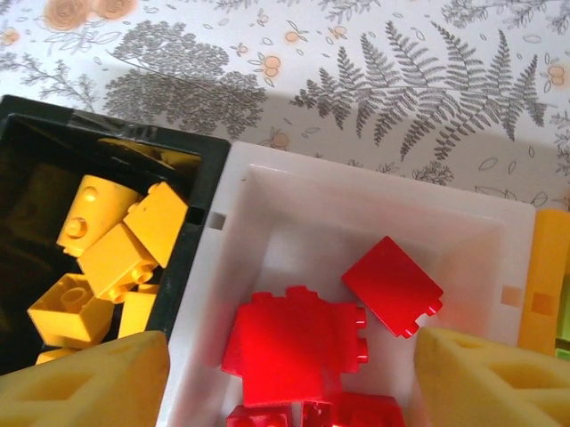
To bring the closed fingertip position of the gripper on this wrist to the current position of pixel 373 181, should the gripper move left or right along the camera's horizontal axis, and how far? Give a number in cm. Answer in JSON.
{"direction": "right", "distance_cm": 3.2}

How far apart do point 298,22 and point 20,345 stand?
0.27 meters

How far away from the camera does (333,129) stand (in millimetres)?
226

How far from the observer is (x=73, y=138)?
0.17 metres

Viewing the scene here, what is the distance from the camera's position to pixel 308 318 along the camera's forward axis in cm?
16.4

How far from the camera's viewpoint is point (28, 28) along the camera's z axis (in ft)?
0.91

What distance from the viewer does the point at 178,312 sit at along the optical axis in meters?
0.13

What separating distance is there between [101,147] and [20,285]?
0.09 m

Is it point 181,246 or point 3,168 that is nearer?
point 181,246

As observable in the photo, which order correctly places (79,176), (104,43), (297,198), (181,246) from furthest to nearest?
(104,43), (79,176), (297,198), (181,246)

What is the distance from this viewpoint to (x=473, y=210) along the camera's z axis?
0.420 feet

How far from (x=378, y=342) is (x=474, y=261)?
7.9cm

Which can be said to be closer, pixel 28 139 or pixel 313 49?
pixel 28 139

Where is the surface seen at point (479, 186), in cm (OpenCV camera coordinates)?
(11.5, -1.6, 20.7)

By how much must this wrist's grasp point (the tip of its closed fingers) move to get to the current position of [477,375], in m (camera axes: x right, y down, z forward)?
(0.035, -0.005, -0.028)

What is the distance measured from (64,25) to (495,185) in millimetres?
337

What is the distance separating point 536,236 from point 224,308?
0.13 m

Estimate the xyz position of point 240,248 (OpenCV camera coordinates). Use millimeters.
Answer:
(-22, 16, 160)

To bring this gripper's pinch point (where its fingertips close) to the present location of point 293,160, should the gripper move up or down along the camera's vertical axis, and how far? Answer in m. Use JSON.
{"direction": "up", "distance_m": 0.057}

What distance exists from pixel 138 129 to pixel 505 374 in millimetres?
157

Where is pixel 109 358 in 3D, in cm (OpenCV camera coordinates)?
(-3.9, 3.1, 7.5)

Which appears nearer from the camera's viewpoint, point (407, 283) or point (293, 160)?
point (293, 160)

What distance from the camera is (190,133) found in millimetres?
151

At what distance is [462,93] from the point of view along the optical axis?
22.1 cm

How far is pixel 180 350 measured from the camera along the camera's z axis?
0.425 feet

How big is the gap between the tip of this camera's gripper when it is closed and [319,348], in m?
0.07

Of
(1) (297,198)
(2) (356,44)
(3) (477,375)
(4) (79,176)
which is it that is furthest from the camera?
(2) (356,44)
